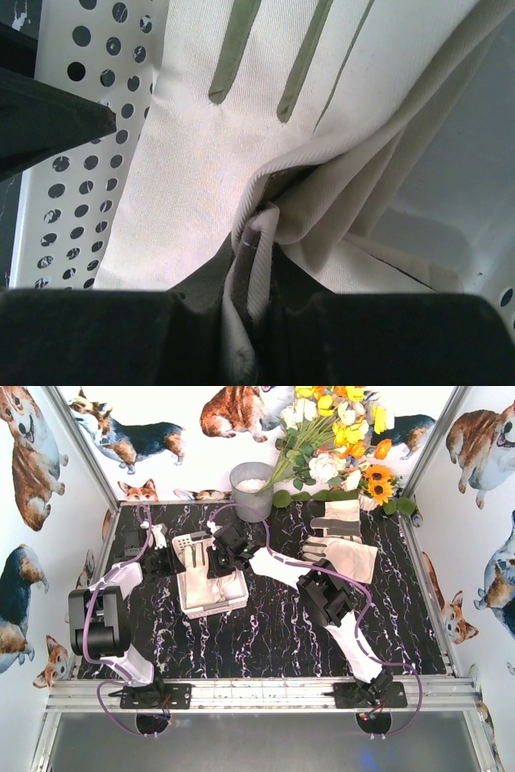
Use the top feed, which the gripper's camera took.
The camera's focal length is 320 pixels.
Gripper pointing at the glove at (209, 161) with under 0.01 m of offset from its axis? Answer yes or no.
No.
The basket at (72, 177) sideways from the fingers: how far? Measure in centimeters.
9.1 cm left.
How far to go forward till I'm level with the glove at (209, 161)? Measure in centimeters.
3.6 cm.
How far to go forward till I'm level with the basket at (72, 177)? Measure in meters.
0.028 m.
